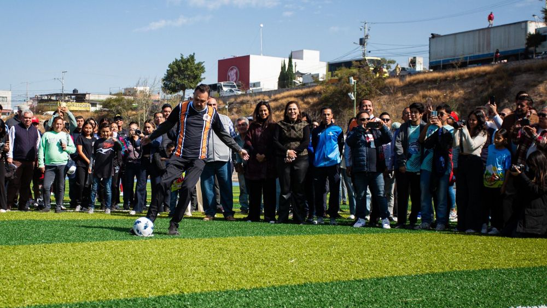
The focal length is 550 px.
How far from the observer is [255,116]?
423 inches

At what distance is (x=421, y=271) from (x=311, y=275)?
1.22m

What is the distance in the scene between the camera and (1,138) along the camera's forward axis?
35.1 ft

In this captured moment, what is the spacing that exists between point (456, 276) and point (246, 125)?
744cm

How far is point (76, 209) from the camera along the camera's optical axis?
1192 cm

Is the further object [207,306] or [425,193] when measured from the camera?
[425,193]

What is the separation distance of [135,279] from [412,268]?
2.85 meters

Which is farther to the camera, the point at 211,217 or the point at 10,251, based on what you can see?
the point at 211,217

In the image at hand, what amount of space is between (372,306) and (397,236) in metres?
4.13

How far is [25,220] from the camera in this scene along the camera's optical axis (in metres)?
9.45

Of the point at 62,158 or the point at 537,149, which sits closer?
the point at 537,149

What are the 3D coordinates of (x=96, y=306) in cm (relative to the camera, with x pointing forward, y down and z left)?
(414, 114, 132)

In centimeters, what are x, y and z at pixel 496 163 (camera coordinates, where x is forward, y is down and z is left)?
(870, 15, -350)

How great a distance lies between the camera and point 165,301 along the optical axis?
14.2 ft

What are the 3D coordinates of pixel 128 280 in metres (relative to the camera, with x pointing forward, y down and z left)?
(4.93, 1.13, 1.29)

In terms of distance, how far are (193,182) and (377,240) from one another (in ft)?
8.97

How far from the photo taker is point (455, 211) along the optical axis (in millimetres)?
12125

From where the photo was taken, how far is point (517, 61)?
145ft

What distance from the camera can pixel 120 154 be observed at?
41.7 ft

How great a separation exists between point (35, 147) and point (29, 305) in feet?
27.7

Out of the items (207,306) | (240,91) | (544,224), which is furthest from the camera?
(240,91)

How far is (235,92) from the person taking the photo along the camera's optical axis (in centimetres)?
7075

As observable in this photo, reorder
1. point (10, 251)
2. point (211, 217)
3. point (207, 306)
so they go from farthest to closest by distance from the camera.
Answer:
point (211, 217)
point (10, 251)
point (207, 306)
